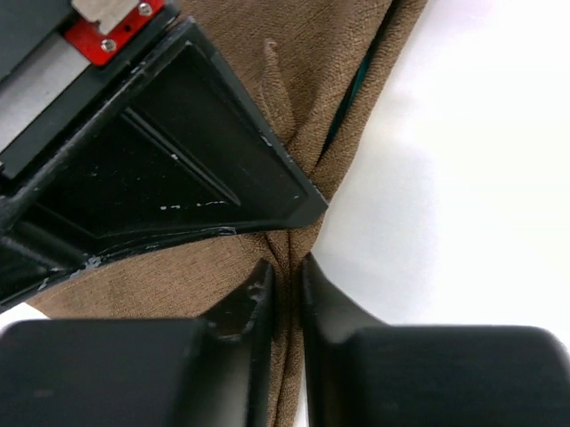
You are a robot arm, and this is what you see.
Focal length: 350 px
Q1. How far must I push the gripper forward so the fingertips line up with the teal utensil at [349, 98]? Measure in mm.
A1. Around 34mm

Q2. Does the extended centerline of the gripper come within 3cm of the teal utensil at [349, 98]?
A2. Nope

